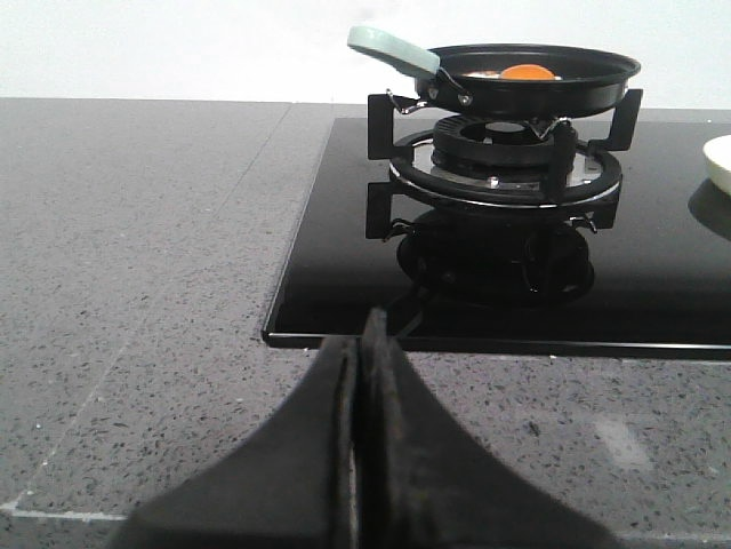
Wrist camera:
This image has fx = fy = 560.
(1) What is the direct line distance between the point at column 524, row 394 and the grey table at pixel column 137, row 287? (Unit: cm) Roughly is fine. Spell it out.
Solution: twenty centimetres
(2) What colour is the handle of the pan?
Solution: Pale green
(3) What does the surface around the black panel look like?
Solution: It is a grey, speckled countertop with pale lines running across it.
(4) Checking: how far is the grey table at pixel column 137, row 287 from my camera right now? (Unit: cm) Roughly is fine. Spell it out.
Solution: twenty-nine centimetres
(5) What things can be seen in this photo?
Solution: A pan with an orange item in it, a burner, a black glossy panel, part of a white object, and a dark gripper
